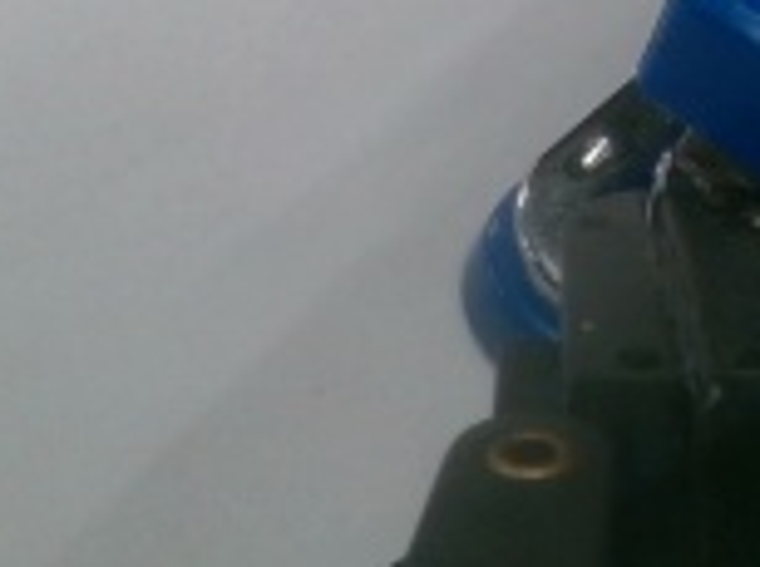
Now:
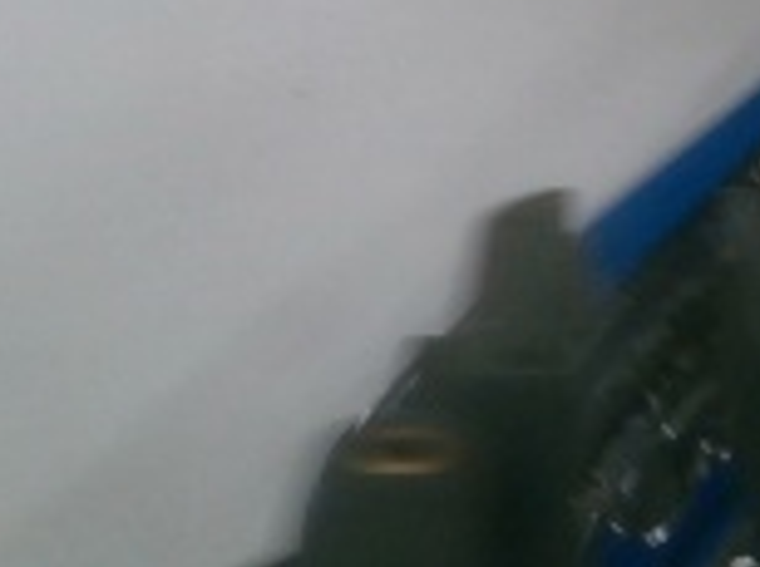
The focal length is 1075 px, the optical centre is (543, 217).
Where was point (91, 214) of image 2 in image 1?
out of view
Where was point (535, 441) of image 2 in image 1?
on the gripper
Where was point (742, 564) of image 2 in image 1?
out of view
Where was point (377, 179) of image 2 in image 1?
out of view
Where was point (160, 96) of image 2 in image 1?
out of view
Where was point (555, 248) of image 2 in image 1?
on the gripper
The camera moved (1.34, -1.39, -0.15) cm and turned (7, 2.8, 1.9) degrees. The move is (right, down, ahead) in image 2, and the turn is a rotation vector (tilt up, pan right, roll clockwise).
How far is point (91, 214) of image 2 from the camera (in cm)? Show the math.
Same point in image 1: out of view, so can't triangulate
Depth by eye ≈ 16.9 cm
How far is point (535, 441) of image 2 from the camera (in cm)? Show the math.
Same point in image 1: it moves with the camera, so can't triangulate
Depth by eye ≈ 7.9 cm
